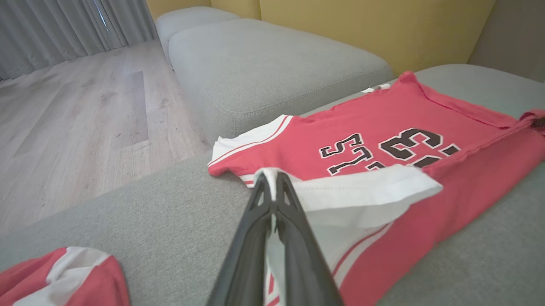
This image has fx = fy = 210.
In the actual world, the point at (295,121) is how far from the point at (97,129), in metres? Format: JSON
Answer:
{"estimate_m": 1.301}
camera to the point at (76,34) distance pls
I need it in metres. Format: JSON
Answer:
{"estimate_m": 2.350}
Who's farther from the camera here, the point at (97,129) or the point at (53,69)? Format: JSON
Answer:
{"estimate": "point at (53,69)"}
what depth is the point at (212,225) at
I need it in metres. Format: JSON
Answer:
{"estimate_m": 0.216}
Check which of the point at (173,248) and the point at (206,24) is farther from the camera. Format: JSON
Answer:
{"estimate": "point at (206,24)"}
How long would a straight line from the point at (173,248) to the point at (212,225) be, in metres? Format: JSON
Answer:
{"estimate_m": 0.042}
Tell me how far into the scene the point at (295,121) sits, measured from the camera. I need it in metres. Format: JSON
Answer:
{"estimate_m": 0.343}
